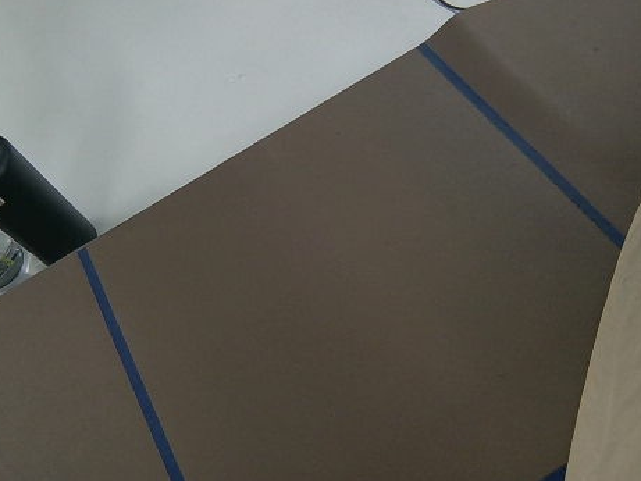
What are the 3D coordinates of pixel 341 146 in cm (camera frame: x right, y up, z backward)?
(2.0, 9.1, -63.1)

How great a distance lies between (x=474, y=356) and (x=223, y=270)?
233 mm

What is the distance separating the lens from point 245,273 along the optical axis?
1.918ft

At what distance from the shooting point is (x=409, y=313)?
1.760 feet

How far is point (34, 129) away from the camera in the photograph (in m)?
0.873

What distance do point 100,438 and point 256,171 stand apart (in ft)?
0.930

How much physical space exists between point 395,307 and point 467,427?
0.364ft

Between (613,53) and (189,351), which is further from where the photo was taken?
(613,53)

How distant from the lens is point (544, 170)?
0.576m

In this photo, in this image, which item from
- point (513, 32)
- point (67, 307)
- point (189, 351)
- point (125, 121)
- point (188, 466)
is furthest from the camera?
point (125, 121)

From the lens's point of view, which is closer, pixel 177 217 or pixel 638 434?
pixel 638 434

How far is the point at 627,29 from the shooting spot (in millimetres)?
631

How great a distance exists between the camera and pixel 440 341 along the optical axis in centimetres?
52.1

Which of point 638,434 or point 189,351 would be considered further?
point 189,351

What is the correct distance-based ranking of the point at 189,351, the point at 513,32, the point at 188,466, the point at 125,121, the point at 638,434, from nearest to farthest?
1. the point at 638,434
2. the point at 188,466
3. the point at 189,351
4. the point at 513,32
5. the point at 125,121

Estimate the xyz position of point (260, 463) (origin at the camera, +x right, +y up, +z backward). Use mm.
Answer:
(-47, -175, -501)

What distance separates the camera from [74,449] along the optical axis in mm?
535

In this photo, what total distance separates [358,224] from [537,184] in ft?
0.519

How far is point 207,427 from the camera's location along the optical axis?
52.3cm

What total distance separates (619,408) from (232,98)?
0.572m

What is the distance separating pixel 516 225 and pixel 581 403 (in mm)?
155

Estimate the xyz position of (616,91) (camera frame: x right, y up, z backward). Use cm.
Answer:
(26.8, 13.5, -60.1)

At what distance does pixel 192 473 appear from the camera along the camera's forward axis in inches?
19.96
